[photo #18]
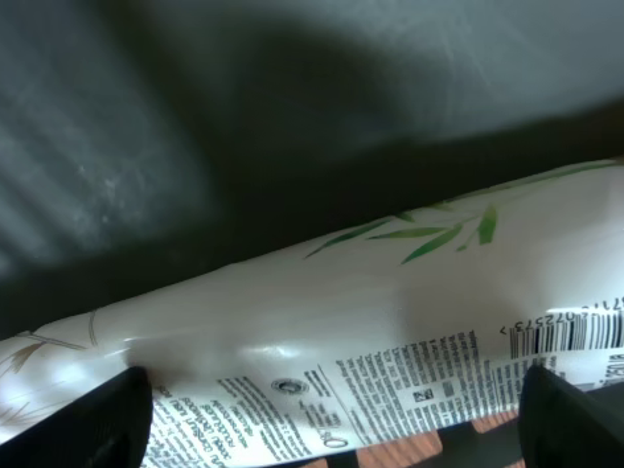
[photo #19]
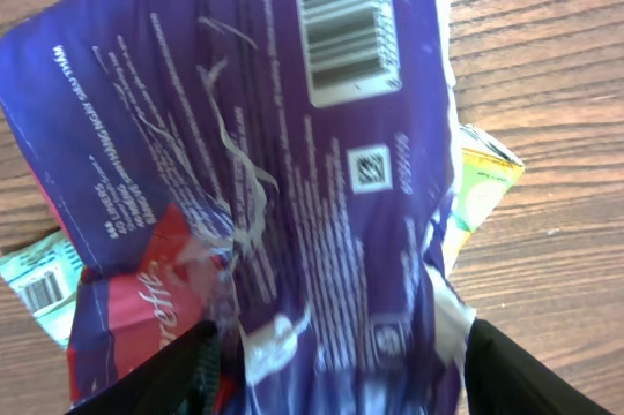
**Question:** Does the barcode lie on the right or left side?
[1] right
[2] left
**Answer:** 2

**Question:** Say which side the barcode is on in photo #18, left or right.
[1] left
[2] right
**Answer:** 2

